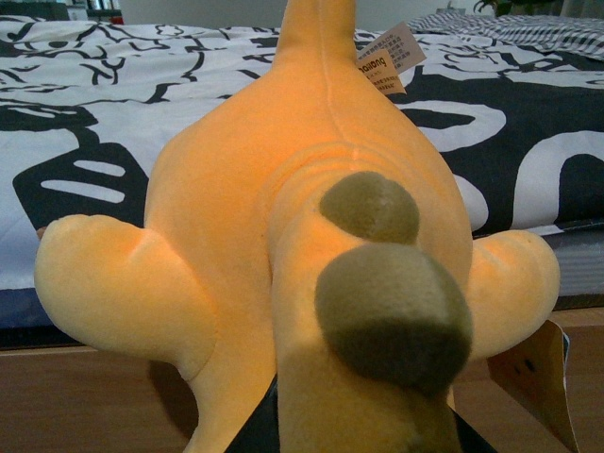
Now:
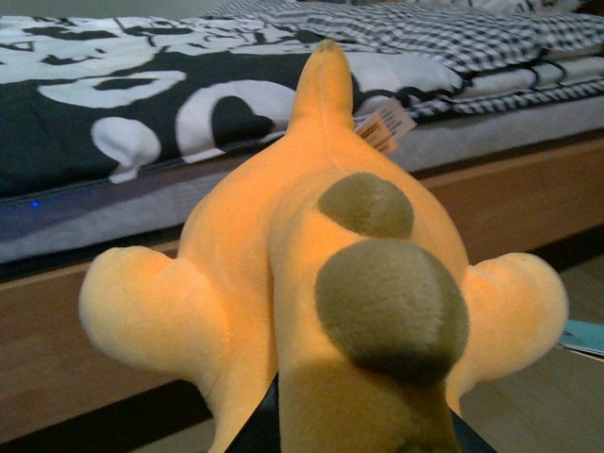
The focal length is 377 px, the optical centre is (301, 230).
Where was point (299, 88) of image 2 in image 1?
moved
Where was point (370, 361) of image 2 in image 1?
on the gripper
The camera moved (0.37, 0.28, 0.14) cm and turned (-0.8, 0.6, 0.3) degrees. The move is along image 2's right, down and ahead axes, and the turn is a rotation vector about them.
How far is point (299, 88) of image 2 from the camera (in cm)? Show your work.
In image 1: it moved, so can't triangulate
Estimated depth ≈ 18.7 cm
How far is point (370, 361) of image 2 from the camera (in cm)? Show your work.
In image 1: it moves with the camera, so can't triangulate
Estimated depth ≈ 5.5 cm
